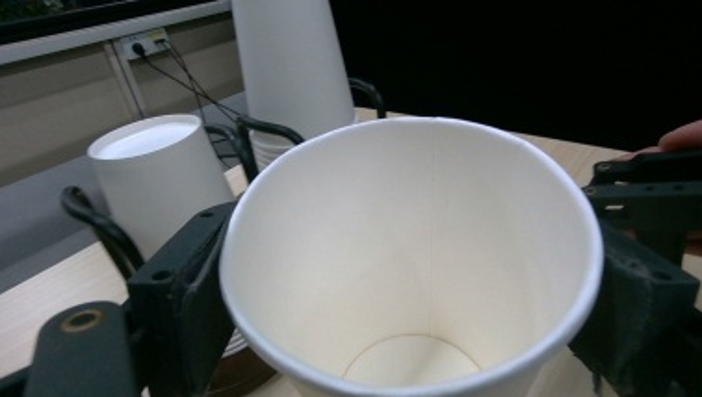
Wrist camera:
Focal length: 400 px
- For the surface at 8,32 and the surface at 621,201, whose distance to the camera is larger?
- The surface at 8,32.
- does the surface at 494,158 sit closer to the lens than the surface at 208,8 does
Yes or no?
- Yes.
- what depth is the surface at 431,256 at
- 4.6 inches.
